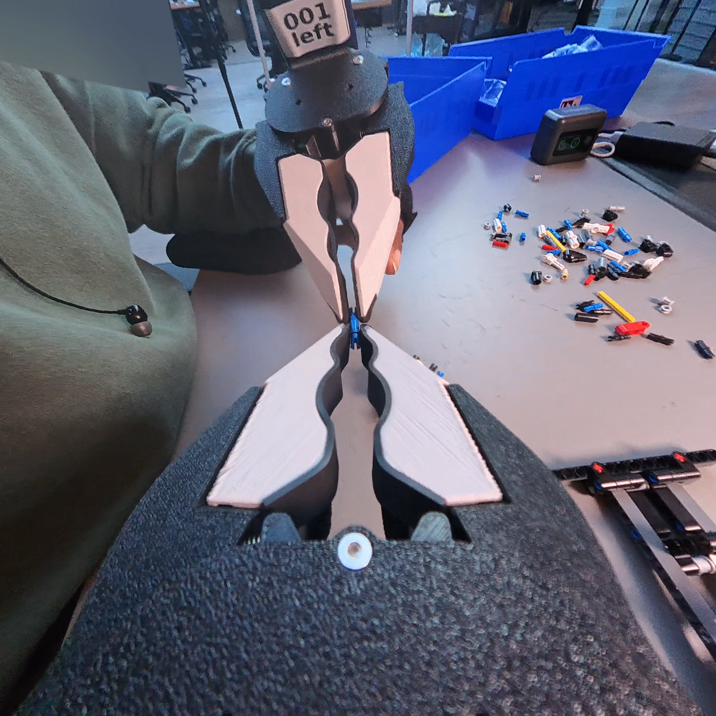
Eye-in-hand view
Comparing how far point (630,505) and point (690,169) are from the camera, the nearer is point (630,505).
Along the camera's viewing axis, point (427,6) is 70 inches out.
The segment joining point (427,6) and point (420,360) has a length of 102 inches.
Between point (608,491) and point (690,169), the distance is 21 inches.
